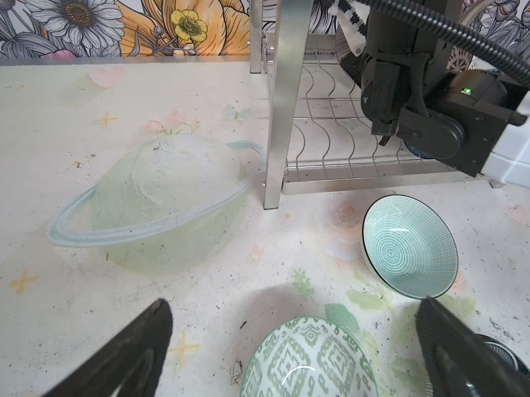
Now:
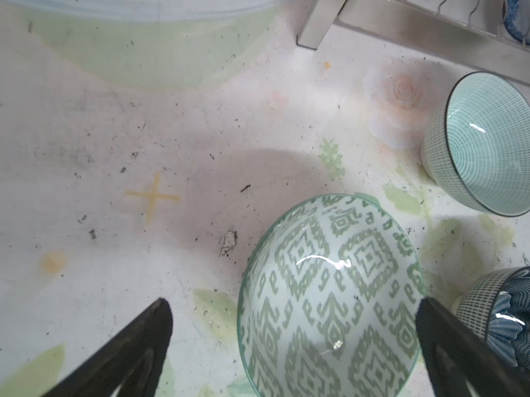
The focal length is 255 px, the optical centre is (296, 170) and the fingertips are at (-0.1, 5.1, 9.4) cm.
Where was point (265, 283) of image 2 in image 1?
out of view
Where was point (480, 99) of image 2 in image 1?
[396, 210]
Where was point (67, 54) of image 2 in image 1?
[127, 266]
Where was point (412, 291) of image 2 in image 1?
[367, 380]
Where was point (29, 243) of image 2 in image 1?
out of view
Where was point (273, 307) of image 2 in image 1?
out of view
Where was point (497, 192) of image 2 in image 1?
[431, 276]
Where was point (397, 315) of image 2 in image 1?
out of view
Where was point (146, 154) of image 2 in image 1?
[176, 319]
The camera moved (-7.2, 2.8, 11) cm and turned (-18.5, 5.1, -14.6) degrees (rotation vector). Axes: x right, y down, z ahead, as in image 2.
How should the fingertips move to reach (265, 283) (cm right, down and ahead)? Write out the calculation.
Same point in image 1: out of view, so can't triangulate
Depth by eye ≈ 17.2 cm
Right of the camera ≈ -2.1 cm
Down from the camera ≈ 7.1 cm
Offset = (right, down, depth) - fingertips = (-2.1, 7.1, 17.2) - (-0.1, 5.1, 9.4) = (-2.0, 2.0, 7.8) cm
If I closed now, would that point be between the fingertips? no
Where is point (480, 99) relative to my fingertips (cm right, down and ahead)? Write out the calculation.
Same point in image 1: (396, 210)
Lens distortion: small
Corrected for the turn = (396, 210) rotated by (18.5, -5.1, 14.6) degrees = (367, 148)
Disparity in x = 367 - 480 = -113 px
Pixels from centre = 367 - 296 = 71 px
Depth = (focal length · move right - pixels from centre · move ahead) / disparity = (255 · (-7.2) - 71 · 11) / (-113) = (-1836 - 781) / (-113) = -2617 / (-113) = 23.2 cm
Right of the camera ≈ 16.9 cm
Down from the camera ≈ -6.1 cm
Offset = (right, down, depth) - fingertips = (16.9, -6.1, 23.2) - (-0.1, 5.1, 9.4) = (17.0, -11.2, 13.8) cm
If I closed now, would that point be between the fingertips? no
